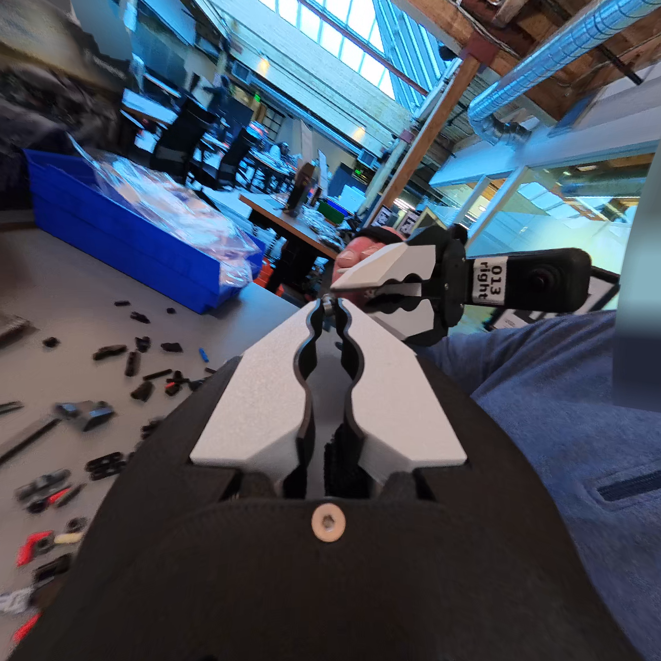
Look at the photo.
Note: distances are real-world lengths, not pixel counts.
Question: Checking: how far is the spot at pixel x=627, y=140 from the spot at pixel x=354, y=32?
Answer: They're about 5013 millimeters apart.

Question: Distance to the spot at pixel x=209, y=268 exceeds distance to the spot at pixel x=153, y=404 by how much?
Answer: 111 millimeters, approximately.

Question: Estimate the camera's range to the spot at pixel x=567, y=217.
Answer: Estimated at 3442 millimeters.

Question: the spot at pixel x=3, y=323 or the spot at pixel x=627, y=140 nearer to camera
Answer: The spot at pixel x=3, y=323 is the nearer one.

Question: The spot at pixel x=354, y=32 and the spot at pixel x=157, y=231: which one is nearer to the camera?
Answer: The spot at pixel x=157, y=231 is closer to the camera.

Question: Estimate the true distance between the spot at pixel x=567, y=217 and the spot at pixel x=209, y=268.
Answer: Best guess: 4547 millimeters.

